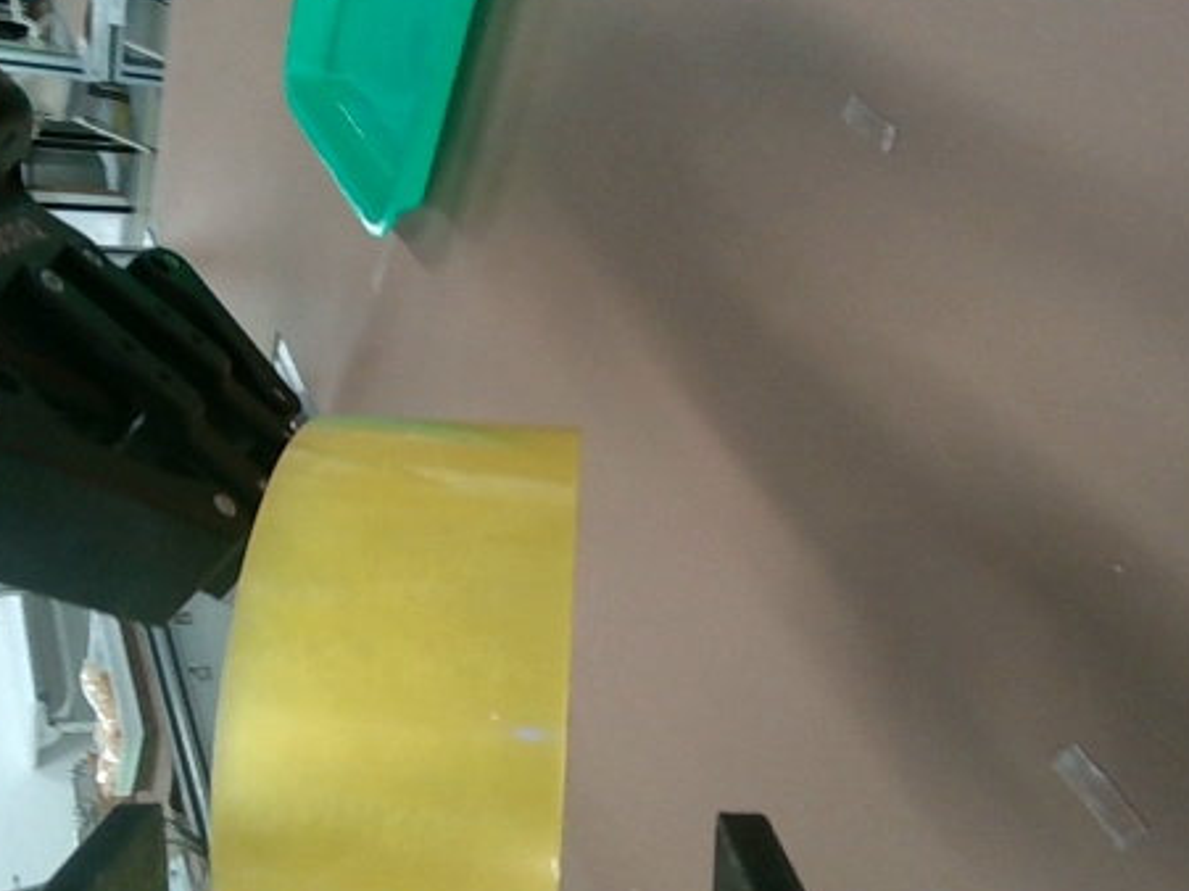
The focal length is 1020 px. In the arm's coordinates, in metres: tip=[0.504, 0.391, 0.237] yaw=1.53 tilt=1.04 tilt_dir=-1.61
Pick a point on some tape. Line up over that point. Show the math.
Tape: at (404, 718)
Where the gripper would land: (448, 842)
Offset right in the picture ≈ 0.012 m (measured parallel to the ground, though from here the point appears left of the landing spot)
Offset up in the picture ≈ 0.027 m
Picture right, in the arm's axes = (cos(yaw), sin(yaw)) = (cos(1.53), sin(1.53)) = (0.041, 0.999)
Picture up, in the arm's axes = (-sin(yaw), cos(yaw)) = (-0.999, 0.041)
Move = offset right × picture right + offset up × picture up = 0.012 × (0.041, 0.999) + 0.027 × (-0.999, 0.041) = (-0.026, 0.013) m
Goal = tip + move = (0.504, 0.391) + (-0.026, 0.013) = (0.478, 0.404) m
Length of the move = √((-0.026)² + 0.013²) = 0.029 m
Lined up before the move (within 0.02 m)? 0.029 ≥ 0.02, so no
